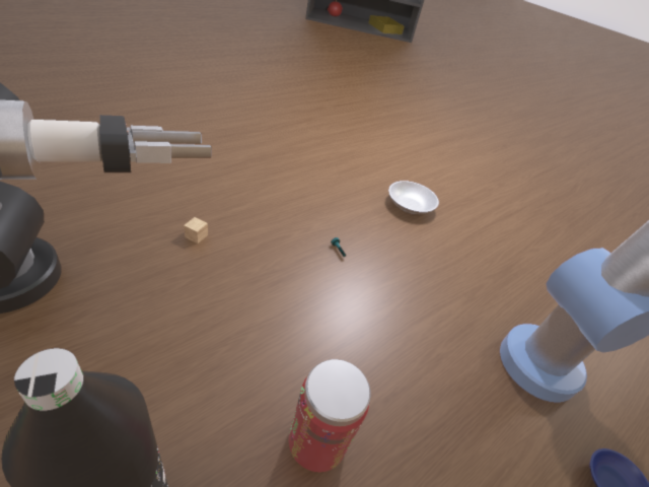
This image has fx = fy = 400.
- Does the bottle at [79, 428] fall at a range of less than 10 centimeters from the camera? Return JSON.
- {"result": false}
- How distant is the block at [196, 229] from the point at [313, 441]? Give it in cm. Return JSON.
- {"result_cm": 44.7}
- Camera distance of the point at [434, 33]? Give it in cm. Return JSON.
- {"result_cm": 236.7}
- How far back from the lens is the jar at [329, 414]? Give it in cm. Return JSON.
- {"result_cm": 40.6}
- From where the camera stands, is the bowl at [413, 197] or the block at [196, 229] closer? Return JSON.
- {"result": "block"}
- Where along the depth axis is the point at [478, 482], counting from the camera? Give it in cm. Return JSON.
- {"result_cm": 52.3}
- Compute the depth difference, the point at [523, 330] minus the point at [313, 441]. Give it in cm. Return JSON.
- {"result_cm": 24.8}
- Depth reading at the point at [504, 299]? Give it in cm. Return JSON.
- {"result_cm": 78.7}
